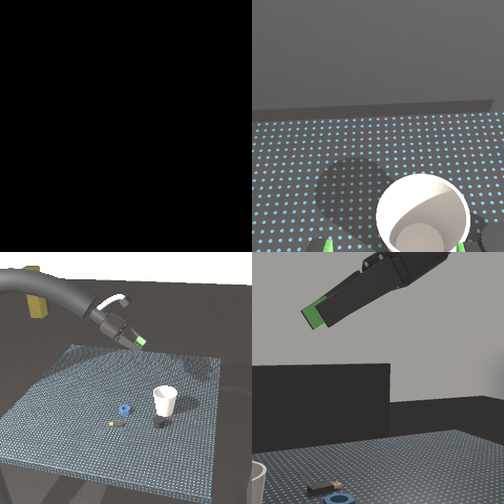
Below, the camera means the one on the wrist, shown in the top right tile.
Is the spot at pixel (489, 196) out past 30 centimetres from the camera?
Yes.
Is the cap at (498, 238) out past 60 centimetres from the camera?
No.
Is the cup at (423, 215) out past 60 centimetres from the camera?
No.
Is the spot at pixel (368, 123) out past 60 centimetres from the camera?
No.
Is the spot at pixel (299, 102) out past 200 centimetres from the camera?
No.
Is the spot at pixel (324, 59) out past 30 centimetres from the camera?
Yes.
